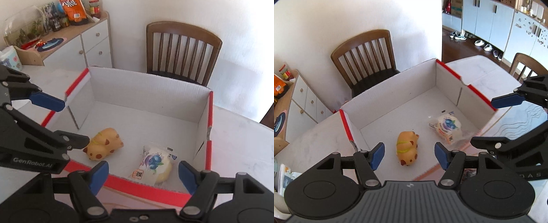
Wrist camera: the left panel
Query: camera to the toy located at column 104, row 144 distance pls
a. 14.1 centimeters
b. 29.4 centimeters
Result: b. 29.4 centimeters
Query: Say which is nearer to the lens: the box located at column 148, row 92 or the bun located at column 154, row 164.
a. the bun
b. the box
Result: a. the bun
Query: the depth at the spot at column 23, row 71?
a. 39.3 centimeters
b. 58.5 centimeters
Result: b. 58.5 centimeters
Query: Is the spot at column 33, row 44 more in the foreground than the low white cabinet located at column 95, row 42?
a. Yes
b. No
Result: a. Yes
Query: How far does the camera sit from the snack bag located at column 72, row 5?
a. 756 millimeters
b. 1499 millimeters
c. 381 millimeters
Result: a. 756 millimeters
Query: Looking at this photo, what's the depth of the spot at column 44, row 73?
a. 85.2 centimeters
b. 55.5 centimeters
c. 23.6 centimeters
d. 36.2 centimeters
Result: b. 55.5 centimeters
